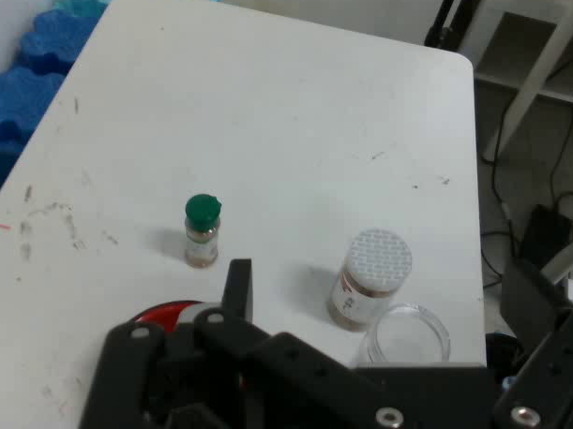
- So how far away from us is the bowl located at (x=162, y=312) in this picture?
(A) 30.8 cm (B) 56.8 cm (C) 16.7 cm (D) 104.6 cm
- (B)
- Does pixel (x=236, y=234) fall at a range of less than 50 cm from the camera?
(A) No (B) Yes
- (A)
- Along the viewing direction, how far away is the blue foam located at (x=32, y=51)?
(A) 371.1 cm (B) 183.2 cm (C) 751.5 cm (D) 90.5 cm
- (D)
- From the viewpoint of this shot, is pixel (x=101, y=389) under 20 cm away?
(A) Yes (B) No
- (A)
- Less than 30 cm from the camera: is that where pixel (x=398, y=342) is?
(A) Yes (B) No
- (B)
